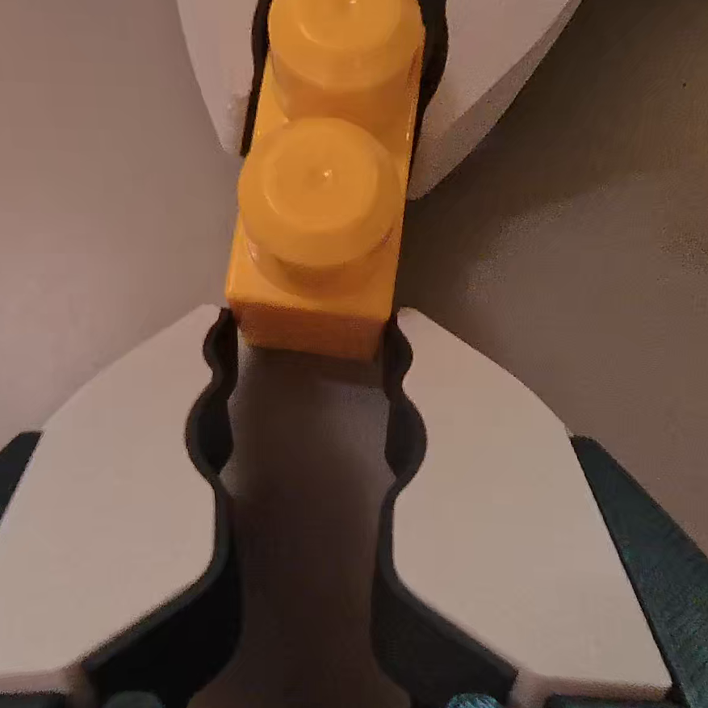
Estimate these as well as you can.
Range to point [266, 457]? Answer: Approximately 6.0 in.
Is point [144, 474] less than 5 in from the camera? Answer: yes
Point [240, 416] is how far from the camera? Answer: Estimated at 6.0 in.
